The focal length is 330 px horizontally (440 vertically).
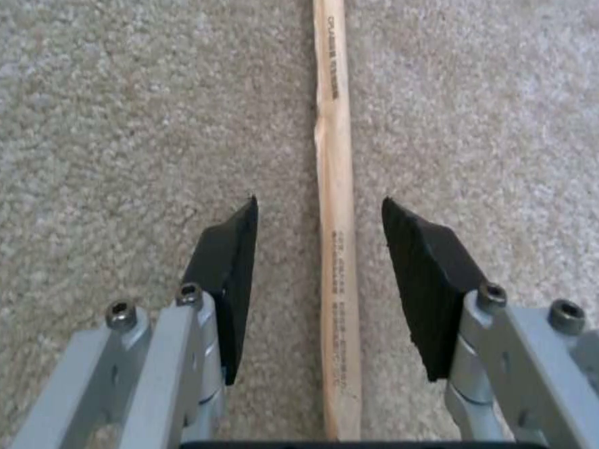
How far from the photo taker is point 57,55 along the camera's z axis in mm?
139

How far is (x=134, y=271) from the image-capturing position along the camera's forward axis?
0.125m

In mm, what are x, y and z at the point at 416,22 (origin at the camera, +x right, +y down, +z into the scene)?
(73, -96, 207)

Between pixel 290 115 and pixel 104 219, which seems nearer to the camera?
pixel 104 219

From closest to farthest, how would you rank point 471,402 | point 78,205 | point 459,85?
point 471,402
point 78,205
point 459,85

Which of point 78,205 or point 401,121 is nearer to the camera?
point 78,205

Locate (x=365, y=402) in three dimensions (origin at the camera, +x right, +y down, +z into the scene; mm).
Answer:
(27, 54, 134)

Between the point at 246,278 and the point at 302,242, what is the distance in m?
0.043

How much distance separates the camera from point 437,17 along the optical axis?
0.704 ft

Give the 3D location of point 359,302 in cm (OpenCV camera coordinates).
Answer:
(2.6, 2.6, 14.4)

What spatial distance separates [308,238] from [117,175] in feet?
0.268

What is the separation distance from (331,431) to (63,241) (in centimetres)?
11.4

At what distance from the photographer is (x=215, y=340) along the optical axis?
3.19 inches

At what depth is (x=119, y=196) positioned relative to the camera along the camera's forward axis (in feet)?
0.426

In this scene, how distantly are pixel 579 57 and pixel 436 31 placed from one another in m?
0.120

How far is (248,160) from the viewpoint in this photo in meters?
0.149

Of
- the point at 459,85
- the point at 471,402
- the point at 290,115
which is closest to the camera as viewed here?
the point at 471,402

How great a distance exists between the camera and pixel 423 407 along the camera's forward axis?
140mm

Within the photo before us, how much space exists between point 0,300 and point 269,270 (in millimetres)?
95

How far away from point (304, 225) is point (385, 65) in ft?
0.303

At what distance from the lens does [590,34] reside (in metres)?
0.252

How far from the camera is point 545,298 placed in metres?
0.172

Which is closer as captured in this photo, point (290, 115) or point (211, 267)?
point (211, 267)
